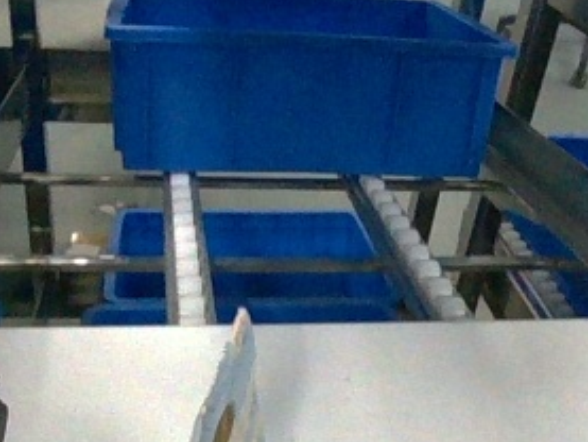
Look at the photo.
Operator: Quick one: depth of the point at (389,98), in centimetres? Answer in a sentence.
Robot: Along the camera's viewing axis, the point at (389,98) is 101.1 centimetres out.
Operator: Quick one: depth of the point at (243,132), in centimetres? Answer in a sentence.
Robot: Along the camera's viewing axis, the point at (243,132) is 99.8 centimetres out.
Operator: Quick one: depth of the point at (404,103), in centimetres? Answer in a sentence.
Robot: Along the camera's viewing axis, the point at (404,103) is 101.8 centimetres out.
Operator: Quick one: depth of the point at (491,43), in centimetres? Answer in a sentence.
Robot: Along the camera's viewing axis, the point at (491,43) is 100.3 centimetres out.
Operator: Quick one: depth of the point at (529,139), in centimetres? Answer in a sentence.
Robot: Along the camera's viewing axis, the point at (529,139) is 107.6 centimetres out.
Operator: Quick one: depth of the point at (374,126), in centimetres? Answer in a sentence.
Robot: Along the camera's viewing axis, the point at (374,126) is 102.5 centimetres out.
